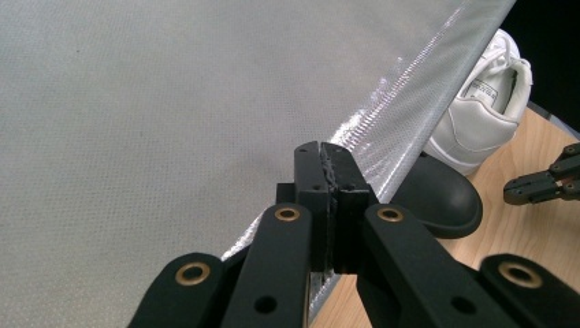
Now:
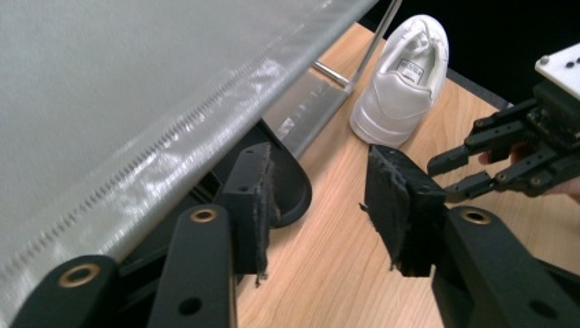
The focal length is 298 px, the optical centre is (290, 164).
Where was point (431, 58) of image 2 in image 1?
[508, 79]
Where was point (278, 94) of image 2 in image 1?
[411, 160]
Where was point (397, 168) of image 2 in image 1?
on the gripper
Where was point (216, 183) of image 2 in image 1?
hidden
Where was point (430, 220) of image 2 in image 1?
on the gripper
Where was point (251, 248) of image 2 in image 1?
on the gripper
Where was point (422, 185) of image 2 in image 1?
on the gripper
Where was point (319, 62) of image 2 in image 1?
hidden
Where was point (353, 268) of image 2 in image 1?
hidden
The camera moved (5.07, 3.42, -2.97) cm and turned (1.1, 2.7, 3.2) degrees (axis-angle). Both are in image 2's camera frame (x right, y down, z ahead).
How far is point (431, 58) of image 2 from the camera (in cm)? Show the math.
Same point in image 1: (508, 79)
Lens distortion: small
With the camera's turn undone = (508, 79) rotated by (-1.1, -2.7, -3.2) degrees = (481, 77)
Parallax in x = 481 − 431 = 50 px
Pixels from centre = 481 − 290 = 191 px
Depth = (focal length × move right − pixels from centre × move ahead) ÷ parallax = (298 × 5.07 − 191 × (-2.97)) ÷ 50 = (1510.86 − (-567.27)) ÷ 50 = 2078.13 ÷ 50 = 41.6 cm
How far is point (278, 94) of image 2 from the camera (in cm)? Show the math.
Same point in image 1: (411, 160)
Lens distortion: small
With the camera's turn undone = (411, 160) rotated by (-1.1, -2.7, -3.2) degrees = (395, 160)
Parallax in x = 395 − 278 = 117 px
Pixels from centre = 395 − 290 = 105 px
Depth = (focal length × move right − pixels from centre × move ahead) ÷ parallax = (298 × 5.07 − 105 × (-2.97)) ÷ 117 = (1510.86 − (-311.85)) ÷ 117 = 1822.71 ÷ 117 = 15.6 cm
